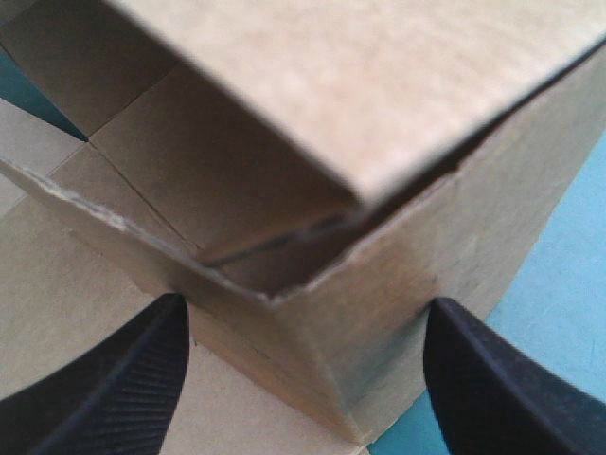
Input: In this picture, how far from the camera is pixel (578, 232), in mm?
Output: 244 mm.
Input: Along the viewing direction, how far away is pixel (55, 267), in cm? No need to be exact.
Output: 30 cm.
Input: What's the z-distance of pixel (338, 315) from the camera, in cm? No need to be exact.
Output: 8 cm.
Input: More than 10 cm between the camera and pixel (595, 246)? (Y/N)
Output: Y.
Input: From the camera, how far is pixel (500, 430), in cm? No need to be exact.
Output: 8 cm.
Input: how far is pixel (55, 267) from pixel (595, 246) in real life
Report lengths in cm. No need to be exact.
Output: 32 cm.
